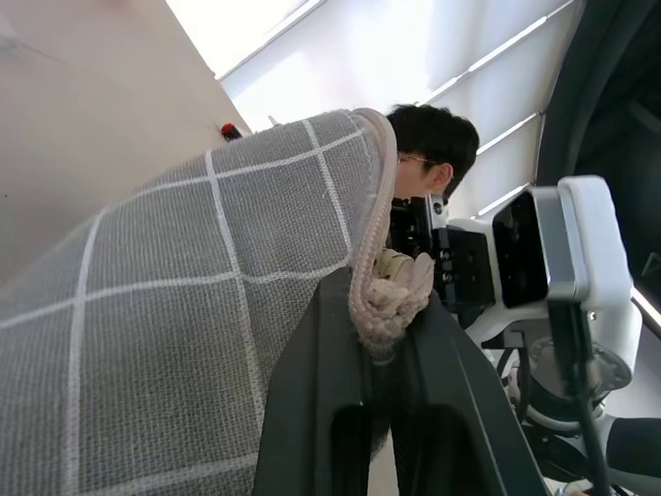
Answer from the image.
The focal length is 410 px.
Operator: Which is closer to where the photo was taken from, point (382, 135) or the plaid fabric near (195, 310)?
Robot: the plaid fabric near (195, 310)
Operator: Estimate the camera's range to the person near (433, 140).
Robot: 84.6cm
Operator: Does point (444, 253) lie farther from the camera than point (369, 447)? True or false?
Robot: true
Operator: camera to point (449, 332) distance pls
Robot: 6.9cm
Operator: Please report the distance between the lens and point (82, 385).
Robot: 8.4cm
